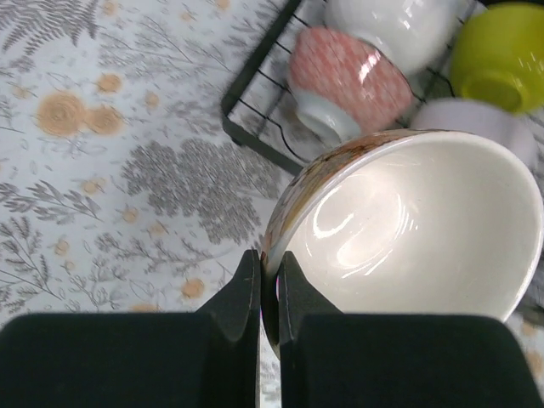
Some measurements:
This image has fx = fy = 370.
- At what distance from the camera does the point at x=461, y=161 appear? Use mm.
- Somewhere near 144 millimeters.
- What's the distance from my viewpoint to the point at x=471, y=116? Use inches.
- Depth: 11.2 inches.
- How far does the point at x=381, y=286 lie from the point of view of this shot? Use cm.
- Maybe 18.3 centimeters.
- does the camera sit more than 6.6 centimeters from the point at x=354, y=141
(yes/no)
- Yes
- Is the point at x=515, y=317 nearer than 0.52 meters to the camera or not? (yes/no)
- Yes
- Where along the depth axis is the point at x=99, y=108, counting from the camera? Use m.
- The camera is 0.365 meters from the point at x=99, y=108.
